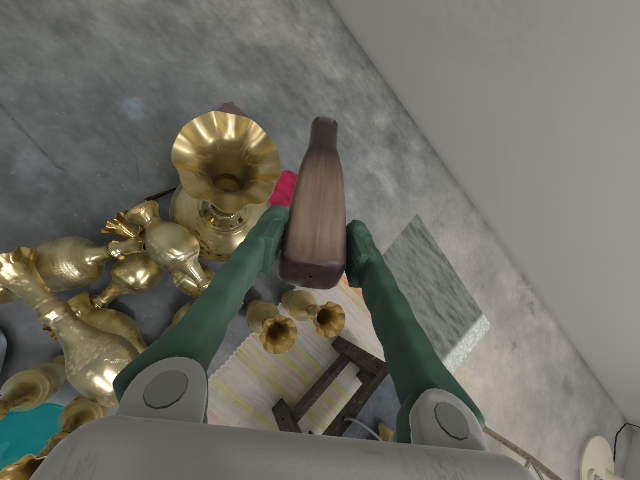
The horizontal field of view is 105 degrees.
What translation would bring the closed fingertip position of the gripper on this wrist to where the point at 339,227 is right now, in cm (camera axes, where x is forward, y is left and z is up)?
(-1.3, -1.7, 0.4)

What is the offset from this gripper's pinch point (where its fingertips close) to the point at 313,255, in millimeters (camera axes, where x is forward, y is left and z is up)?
(-32, 0, -13)

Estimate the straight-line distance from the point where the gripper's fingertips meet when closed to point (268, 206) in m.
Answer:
0.50

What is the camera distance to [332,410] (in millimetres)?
793

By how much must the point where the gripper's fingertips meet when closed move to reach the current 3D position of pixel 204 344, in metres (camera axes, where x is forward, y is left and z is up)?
(-0.098, 0.033, -0.038)

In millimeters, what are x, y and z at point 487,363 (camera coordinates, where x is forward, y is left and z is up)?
(1089, -741, -546)

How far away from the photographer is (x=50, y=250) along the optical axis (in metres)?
0.48

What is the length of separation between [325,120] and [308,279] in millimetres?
193

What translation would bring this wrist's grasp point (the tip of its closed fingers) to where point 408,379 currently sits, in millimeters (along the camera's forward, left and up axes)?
(-88, -36, -55)

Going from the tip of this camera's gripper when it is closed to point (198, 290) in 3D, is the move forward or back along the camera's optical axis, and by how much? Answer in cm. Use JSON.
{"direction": "forward", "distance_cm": 35.7}

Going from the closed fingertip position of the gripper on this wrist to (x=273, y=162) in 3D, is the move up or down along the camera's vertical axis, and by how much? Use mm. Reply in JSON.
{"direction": "up", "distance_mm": 103}

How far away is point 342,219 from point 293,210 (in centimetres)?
3.4

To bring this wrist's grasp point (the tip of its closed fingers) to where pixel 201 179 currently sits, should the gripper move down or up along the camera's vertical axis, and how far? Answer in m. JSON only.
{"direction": "up", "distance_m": 0.073}

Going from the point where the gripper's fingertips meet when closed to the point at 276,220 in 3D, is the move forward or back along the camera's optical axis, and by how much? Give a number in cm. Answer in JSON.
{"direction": "back", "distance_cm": 2.2}

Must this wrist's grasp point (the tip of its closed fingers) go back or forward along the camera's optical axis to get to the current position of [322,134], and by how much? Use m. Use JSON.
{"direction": "forward", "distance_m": 0.072}

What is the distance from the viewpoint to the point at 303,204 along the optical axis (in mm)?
172

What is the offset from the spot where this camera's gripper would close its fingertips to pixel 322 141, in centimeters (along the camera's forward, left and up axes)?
(6.2, -0.6, 9.1)

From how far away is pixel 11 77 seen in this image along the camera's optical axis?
0.58m

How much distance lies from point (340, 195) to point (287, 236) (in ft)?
0.19

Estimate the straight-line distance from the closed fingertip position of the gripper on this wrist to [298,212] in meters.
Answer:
0.02
